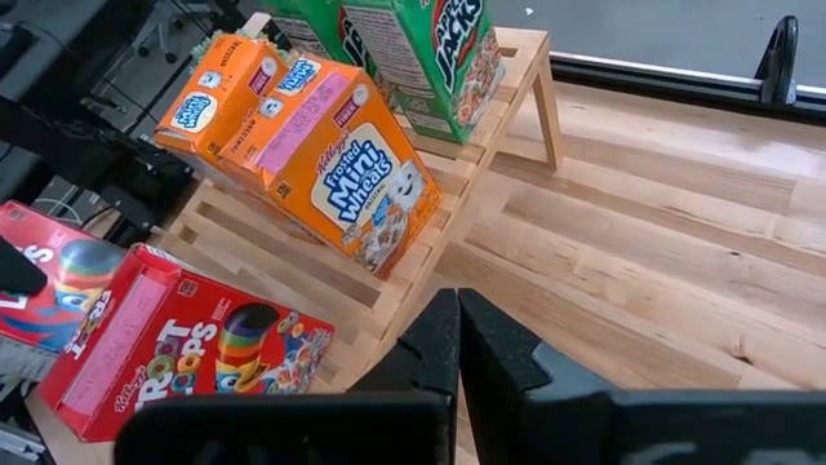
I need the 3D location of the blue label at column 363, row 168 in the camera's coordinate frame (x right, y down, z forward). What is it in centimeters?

[-2.9, -3.3, 21.7]

